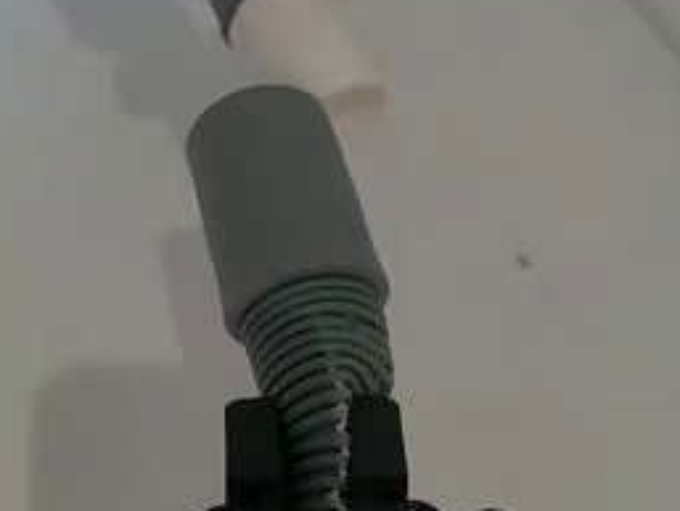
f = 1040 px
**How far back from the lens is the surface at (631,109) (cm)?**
The estimated depth of the surface at (631,109) from the camera is 45.5 cm.

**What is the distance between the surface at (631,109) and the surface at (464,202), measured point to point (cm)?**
The Euclidean distance from the surface at (631,109) to the surface at (464,202) measures 11.4 cm.

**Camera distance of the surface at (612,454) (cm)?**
The distance from the camera to the surface at (612,454) is 32.9 cm.

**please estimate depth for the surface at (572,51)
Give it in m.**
The surface at (572,51) has a depth from the camera of 0.463 m.

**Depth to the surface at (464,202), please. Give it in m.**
From the lens, the surface at (464,202) is about 0.384 m away.

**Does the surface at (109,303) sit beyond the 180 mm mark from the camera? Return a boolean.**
true

